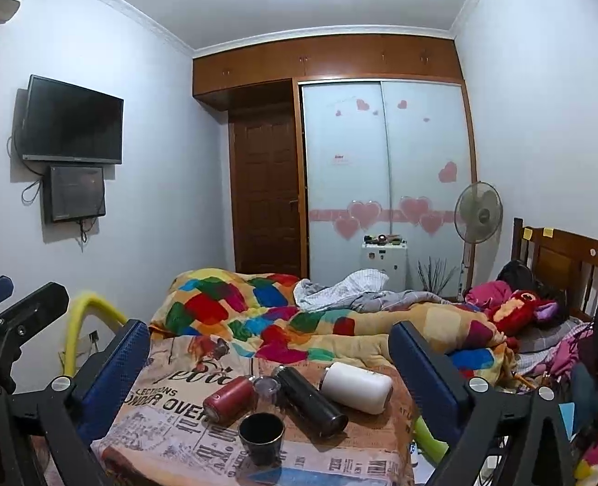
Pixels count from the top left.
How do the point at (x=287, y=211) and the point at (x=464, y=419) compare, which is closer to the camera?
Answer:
The point at (x=464, y=419)
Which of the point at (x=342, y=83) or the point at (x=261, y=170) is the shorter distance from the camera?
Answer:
The point at (x=342, y=83)
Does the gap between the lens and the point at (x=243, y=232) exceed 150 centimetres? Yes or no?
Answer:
Yes
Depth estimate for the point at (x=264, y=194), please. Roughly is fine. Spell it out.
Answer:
Three hundred eleven centimetres
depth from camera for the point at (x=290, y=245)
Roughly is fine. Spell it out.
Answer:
Three hundred fourteen centimetres
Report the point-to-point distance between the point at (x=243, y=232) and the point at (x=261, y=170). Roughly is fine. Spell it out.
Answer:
Seventy-three centimetres
